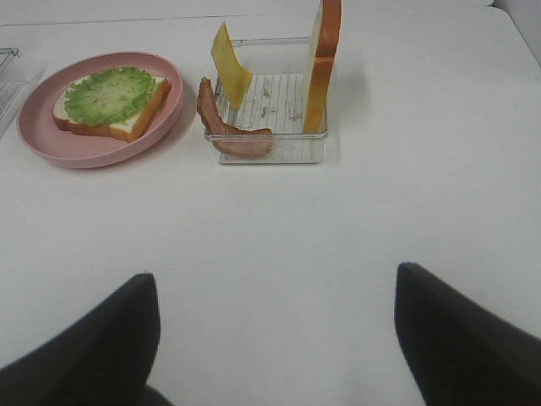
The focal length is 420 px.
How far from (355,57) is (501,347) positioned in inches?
22.38

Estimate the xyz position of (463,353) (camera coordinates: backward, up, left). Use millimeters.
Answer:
(-83, -32, -38)

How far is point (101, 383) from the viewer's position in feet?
0.265

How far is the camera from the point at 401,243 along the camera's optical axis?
1.313ft

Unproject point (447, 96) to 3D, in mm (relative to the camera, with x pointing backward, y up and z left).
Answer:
(-529, 113, -220)

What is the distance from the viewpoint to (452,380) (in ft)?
0.288

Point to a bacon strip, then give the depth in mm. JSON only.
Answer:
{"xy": [232, 135], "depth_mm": 446}

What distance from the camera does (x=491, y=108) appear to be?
0.511 meters

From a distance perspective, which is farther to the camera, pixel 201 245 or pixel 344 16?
pixel 344 16

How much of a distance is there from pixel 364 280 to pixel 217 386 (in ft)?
0.499

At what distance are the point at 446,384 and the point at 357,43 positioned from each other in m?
0.589

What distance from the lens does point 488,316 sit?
0.086 metres

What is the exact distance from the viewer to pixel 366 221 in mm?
419

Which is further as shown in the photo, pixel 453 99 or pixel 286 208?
pixel 453 99

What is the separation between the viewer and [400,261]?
0.388 meters

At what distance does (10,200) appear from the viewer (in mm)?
467

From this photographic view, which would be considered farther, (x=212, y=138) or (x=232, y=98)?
(x=232, y=98)

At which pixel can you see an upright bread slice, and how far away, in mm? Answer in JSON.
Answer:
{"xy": [325, 60], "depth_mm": 424}

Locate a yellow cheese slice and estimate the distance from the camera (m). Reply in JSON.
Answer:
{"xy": [228, 54], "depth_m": 0.528}

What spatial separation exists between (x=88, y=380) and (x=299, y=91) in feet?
1.683
